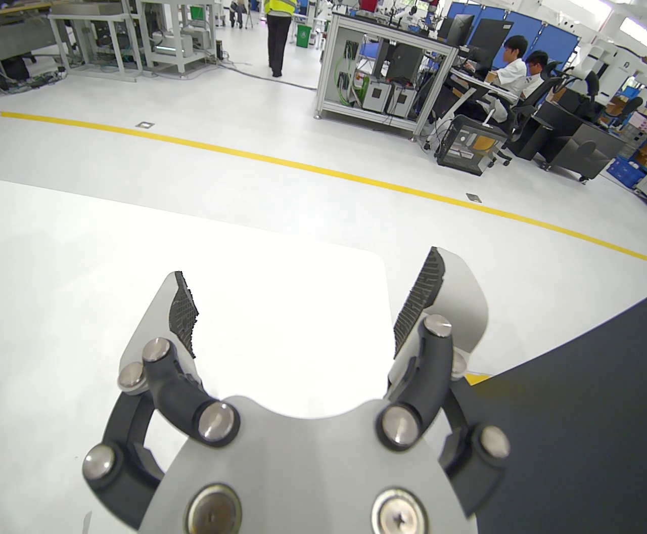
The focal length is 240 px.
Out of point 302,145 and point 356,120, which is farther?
point 356,120

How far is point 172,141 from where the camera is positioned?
6.317 feet

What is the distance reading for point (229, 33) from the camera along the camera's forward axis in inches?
224.55

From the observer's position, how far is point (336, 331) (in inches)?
13.43

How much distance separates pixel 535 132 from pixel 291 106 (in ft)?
9.917

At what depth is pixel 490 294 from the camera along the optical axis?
136.1 centimetres

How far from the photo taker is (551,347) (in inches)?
46.64

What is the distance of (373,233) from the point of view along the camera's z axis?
1541 mm

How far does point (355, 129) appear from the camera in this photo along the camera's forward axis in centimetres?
263.1

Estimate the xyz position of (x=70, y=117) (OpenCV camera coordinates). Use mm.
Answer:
(-2144, -1291, 2021)

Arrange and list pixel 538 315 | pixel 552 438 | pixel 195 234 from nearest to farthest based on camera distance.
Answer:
pixel 195 234
pixel 552 438
pixel 538 315

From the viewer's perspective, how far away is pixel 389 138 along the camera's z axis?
2608mm

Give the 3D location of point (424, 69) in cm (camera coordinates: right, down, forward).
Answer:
(142.4, -241.8, 288.8)

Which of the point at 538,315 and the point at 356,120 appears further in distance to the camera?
the point at 356,120

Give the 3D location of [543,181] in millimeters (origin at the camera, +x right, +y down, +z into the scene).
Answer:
(2729, -948, 2648)

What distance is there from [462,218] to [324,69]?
1.941 m

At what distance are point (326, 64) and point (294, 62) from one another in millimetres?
2837

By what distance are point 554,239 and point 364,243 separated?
67.84 inches

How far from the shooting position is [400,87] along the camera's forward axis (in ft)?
7.698

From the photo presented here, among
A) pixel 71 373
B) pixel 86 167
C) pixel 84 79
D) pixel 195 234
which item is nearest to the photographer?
pixel 71 373

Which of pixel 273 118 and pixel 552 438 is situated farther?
pixel 273 118

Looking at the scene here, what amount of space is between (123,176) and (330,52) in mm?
2112

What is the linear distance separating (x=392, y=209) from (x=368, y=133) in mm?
1347
